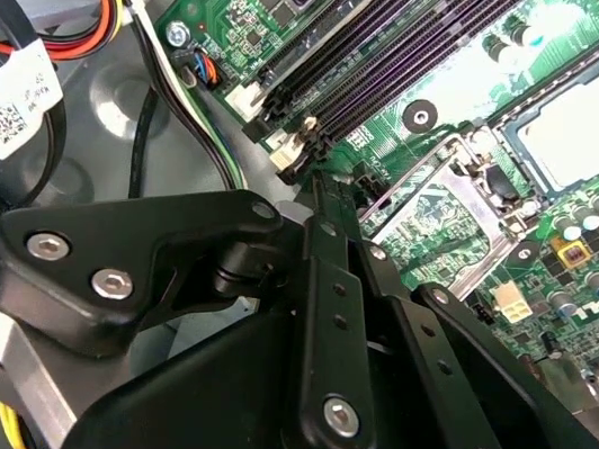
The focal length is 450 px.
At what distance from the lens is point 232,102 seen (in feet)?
0.509

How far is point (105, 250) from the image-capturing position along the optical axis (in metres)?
0.078

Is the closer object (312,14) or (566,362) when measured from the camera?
(312,14)

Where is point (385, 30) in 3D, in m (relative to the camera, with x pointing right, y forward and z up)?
(0.027, 0.140, 0.061)

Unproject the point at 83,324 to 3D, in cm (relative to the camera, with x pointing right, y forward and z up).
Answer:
(-3.3, 6.7, -1.5)

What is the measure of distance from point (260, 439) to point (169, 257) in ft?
0.140

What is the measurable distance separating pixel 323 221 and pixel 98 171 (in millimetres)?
112

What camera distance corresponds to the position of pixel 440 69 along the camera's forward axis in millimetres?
147

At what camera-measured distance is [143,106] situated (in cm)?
16.4

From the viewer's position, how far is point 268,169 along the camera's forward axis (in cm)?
17.8

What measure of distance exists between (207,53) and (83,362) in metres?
0.110

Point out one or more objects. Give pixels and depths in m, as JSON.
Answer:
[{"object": "cpu", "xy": [589, 129], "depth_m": 0.149}]

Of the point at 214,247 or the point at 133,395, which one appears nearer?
the point at 133,395

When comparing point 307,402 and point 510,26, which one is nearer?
point 307,402

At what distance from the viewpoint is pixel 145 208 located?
93 millimetres

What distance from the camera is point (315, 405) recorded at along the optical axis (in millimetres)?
64

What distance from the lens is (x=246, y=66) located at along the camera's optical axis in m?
0.149

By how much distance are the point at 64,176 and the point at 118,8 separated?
0.296ft
